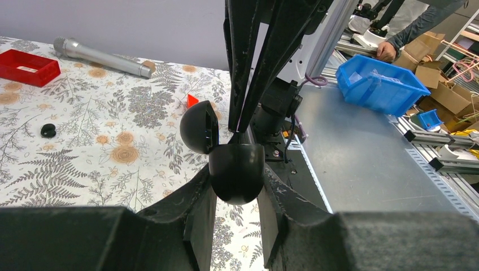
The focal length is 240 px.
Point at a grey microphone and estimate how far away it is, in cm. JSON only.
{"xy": [67, 46], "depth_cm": 57.8}
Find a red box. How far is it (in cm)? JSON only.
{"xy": [15, 59], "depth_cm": 52.7}
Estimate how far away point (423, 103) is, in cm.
296.6
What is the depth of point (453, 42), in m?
3.235
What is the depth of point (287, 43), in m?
0.117
